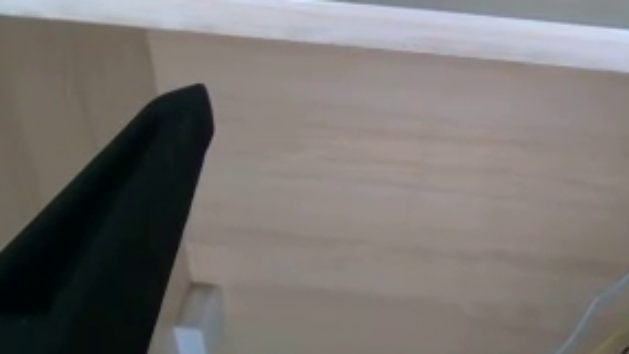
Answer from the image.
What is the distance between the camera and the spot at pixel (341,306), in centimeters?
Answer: 106.1cm
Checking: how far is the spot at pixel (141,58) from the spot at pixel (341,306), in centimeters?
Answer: 46.9cm
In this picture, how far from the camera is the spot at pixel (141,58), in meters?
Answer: 0.785m
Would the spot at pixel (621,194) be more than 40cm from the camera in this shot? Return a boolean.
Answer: True
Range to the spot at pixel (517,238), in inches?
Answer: 35.7in
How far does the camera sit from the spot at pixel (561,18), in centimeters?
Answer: 25.2cm
